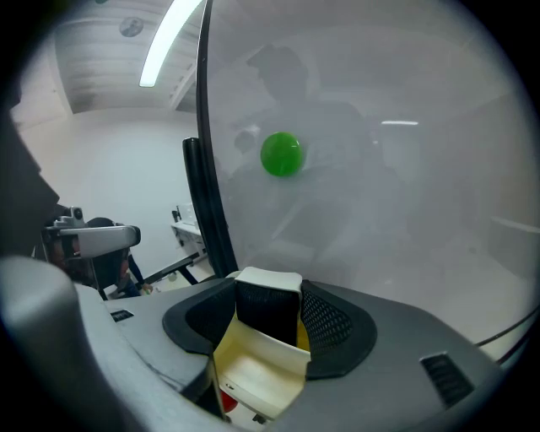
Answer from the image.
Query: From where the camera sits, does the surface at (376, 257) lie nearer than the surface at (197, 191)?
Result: Yes
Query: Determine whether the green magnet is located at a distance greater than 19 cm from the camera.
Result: No
